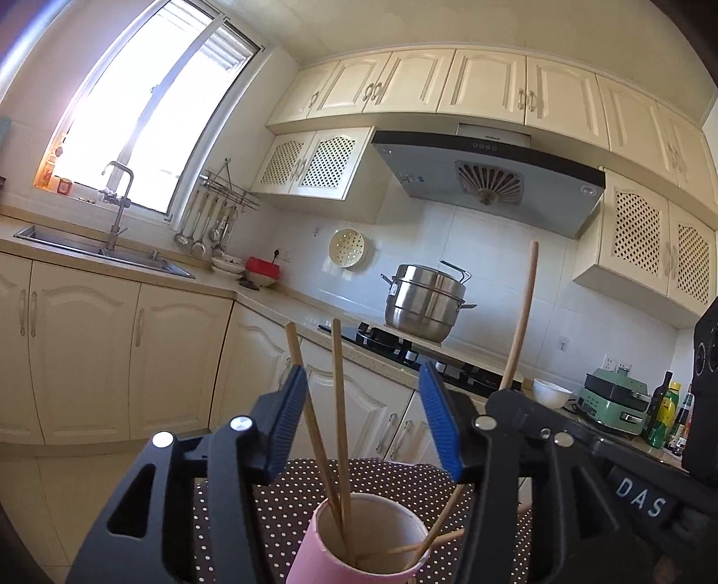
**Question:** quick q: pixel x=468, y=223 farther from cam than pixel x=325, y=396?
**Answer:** Yep

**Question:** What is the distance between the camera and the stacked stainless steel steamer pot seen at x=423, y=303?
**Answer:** 94.5 centimetres

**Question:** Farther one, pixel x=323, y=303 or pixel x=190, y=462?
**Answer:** Pixel x=323, y=303

